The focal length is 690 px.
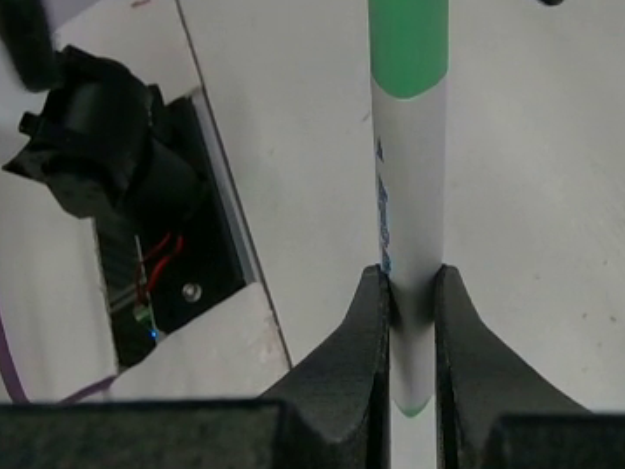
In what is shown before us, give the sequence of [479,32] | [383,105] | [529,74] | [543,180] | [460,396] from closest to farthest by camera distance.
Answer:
[460,396]
[383,105]
[543,180]
[529,74]
[479,32]

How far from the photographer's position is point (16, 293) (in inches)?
23.74

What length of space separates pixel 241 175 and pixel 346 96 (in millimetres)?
101

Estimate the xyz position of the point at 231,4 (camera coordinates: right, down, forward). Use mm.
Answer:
(-74, -212, 636)

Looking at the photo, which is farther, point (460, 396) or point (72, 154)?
point (72, 154)

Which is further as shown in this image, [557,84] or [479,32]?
[479,32]

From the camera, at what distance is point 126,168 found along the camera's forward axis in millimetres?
455

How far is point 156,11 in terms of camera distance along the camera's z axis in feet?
2.208

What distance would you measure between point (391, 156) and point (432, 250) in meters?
0.024

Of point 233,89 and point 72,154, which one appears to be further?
point 233,89

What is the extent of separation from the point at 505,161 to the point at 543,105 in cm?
4.7

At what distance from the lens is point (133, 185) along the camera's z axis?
0.484 m

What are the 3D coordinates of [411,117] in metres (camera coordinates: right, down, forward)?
(0.016, -0.018, 0.106)

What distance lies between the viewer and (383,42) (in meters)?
0.100

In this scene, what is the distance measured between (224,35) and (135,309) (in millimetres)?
253

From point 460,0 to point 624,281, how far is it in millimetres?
256

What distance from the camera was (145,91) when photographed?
1.558 feet

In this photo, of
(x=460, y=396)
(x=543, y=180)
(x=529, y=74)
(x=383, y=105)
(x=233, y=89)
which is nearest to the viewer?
(x=460, y=396)

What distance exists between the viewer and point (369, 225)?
46.5cm

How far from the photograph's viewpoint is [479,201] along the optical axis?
1.410 ft

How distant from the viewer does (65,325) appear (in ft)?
1.843

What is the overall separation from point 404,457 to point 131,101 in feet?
0.911

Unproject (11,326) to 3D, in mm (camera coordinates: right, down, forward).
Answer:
(-234, 71, 589)
